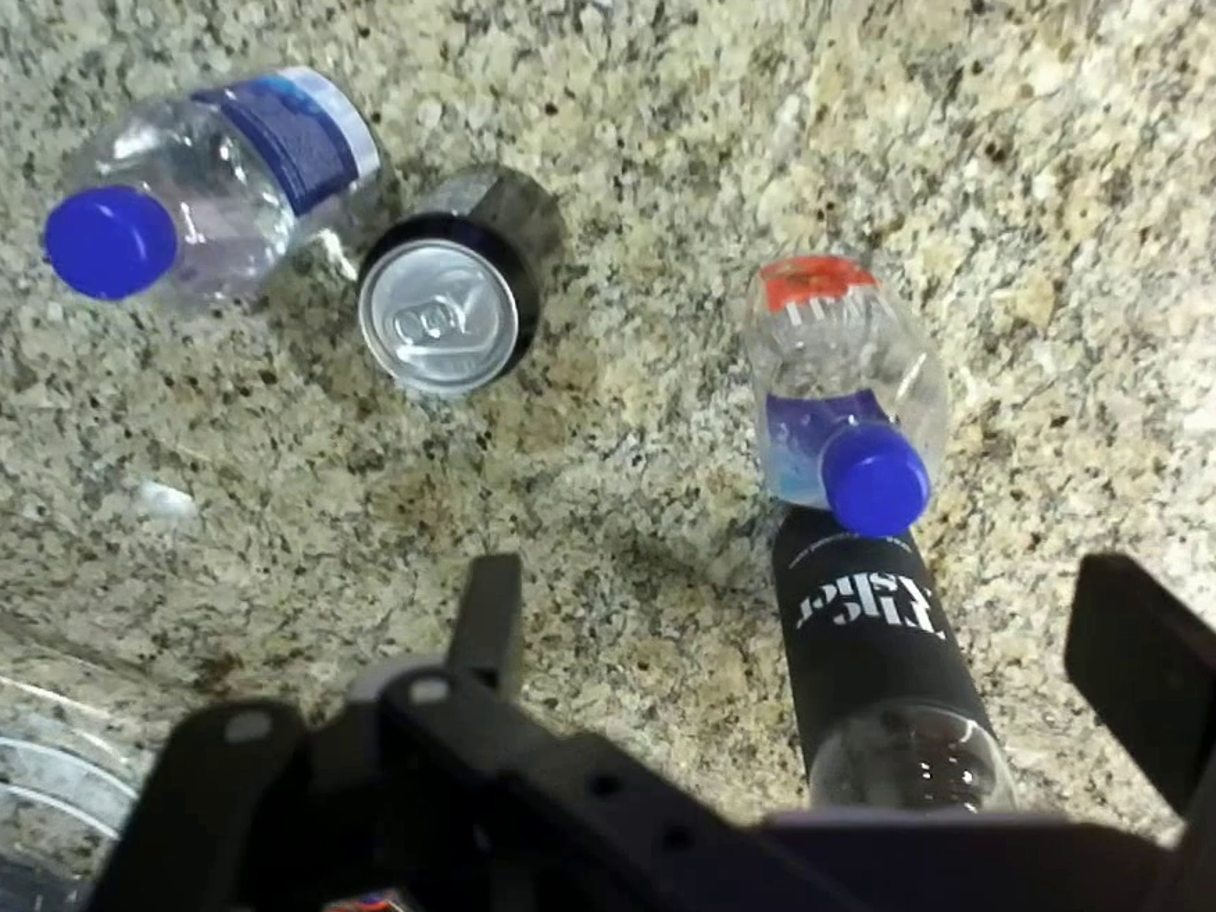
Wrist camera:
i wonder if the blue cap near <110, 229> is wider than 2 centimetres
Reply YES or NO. YES
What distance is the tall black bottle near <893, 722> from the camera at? 36.0 centimetres
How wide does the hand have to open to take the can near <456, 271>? 6.0 centimetres
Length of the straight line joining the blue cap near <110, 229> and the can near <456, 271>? 10.5 centimetres
